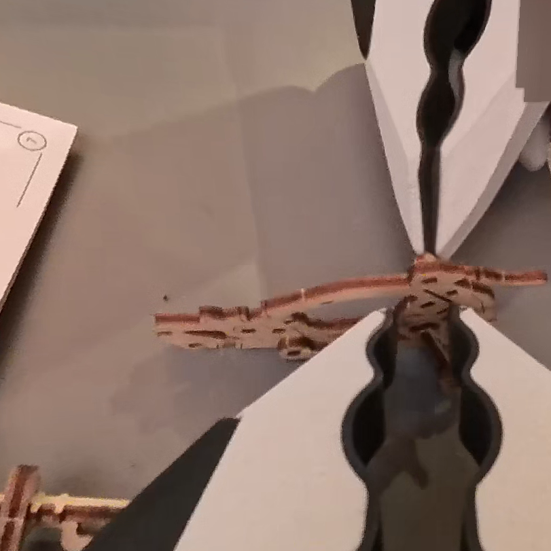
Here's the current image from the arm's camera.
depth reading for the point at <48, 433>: 0.144 m
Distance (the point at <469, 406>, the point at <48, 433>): 0.101 m
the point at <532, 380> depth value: 0.092 m
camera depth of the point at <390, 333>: 0.122 m
